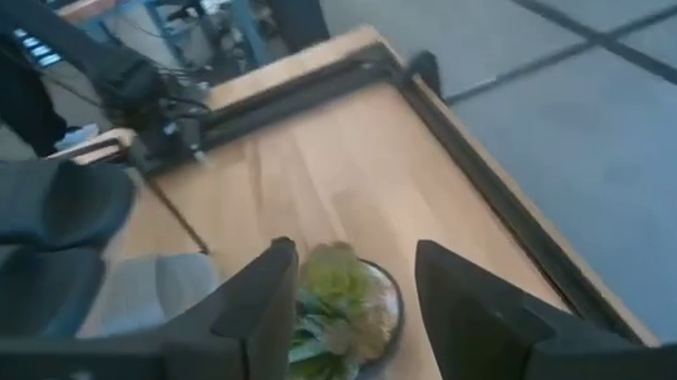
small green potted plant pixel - (x=337, y=306)
